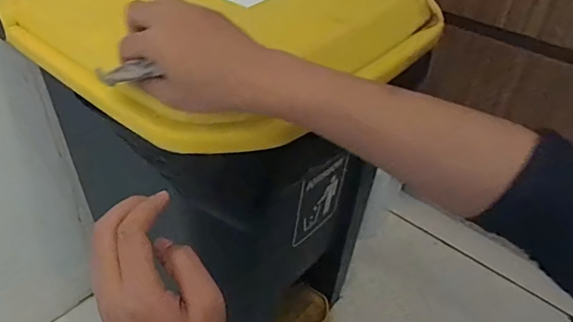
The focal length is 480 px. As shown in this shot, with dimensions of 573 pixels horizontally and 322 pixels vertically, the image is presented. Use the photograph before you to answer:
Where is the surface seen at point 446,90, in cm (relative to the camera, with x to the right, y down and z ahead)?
(30.3, -13.6, 96.0)

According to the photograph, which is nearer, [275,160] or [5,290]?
[275,160]

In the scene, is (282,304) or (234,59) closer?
(234,59)

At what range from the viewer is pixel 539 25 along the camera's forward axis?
78.8cm

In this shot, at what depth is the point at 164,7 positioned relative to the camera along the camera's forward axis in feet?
1.148

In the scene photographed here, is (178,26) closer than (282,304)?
Yes

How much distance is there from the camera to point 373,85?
0.340 meters

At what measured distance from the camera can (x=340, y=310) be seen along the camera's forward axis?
0.883m

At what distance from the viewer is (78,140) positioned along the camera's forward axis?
613mm

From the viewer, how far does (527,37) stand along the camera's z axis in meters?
0.802

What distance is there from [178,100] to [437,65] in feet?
2.349

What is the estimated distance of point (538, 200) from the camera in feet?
1.088

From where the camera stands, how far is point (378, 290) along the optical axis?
36.07 inches

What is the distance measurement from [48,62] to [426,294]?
2.491 ft

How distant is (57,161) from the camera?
2.275 ft

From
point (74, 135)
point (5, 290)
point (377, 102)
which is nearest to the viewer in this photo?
point (377, 102)

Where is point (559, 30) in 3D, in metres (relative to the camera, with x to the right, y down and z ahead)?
(0.408, -0.199, 0.777)

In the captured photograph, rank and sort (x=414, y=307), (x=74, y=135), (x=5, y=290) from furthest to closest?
(x=414, y=307) > (x=5, y=290) > (x=74, y=135)

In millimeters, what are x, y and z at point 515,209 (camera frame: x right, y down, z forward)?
(152, 33, 345)

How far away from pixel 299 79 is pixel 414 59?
21.3 cm

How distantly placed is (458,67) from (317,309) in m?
0.502

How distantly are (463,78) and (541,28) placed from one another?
0.516 ft

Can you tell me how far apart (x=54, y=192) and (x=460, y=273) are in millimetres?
731
